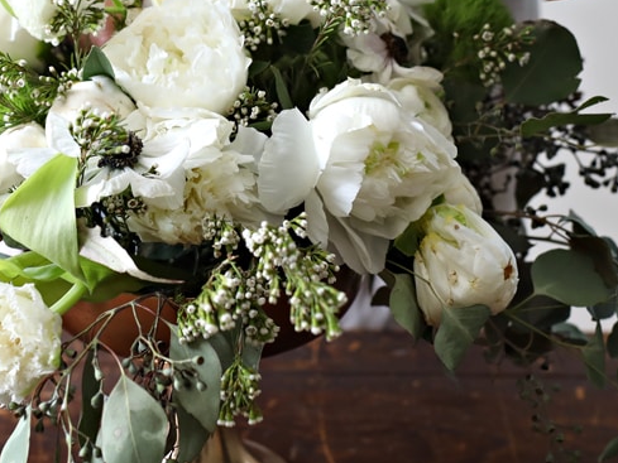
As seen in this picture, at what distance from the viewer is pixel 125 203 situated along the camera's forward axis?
560mm

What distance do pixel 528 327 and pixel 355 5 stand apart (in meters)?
0.20

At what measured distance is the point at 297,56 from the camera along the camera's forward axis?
630mm

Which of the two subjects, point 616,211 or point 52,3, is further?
point 616,211

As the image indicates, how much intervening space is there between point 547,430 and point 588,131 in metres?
0.19

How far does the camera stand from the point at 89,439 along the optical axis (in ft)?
1.97

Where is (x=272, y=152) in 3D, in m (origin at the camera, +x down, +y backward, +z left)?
(-0.04, -0.55, 0.02)

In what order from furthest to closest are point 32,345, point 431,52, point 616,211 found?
point 616,211 → point 431,52 → point 32,345

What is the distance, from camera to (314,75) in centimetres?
63

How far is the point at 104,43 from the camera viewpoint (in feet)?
2.09

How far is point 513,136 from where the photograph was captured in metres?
0.69

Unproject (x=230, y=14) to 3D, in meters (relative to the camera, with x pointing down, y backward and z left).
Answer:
(-0.10, -0.58, 0.04)

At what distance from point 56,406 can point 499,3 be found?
1.09 feet

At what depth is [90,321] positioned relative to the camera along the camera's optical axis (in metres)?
0.63

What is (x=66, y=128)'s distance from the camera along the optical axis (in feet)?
1.81

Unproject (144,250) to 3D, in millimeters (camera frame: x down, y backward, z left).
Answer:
(9, -592, 79)

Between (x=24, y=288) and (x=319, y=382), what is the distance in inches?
18.2

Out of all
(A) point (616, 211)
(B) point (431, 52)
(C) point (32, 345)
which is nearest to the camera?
(C) point (32, 345)

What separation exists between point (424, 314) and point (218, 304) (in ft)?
0.41

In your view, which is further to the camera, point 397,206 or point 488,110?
point 488,110

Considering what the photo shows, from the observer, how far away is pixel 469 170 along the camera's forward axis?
29.7 inches

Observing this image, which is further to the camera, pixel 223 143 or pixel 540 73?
pixel 540 73

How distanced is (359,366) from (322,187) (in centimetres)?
46
